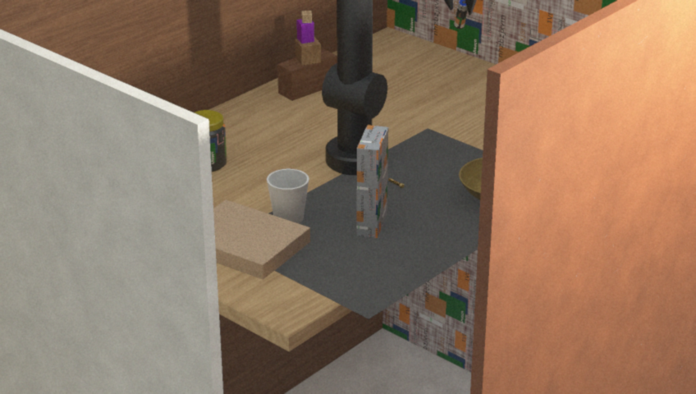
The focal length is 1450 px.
<question>Range to the box seen at (372, 180)?</question>
<answer>about 8.0 ft</answer>
<question>Range to the block seen at (305, 32)?</question>
<answer>about 9.6 ft</answer>
<question>Range to the battery seen at (460, 15)?</question>
<answer>about 9.6 ft</answer>
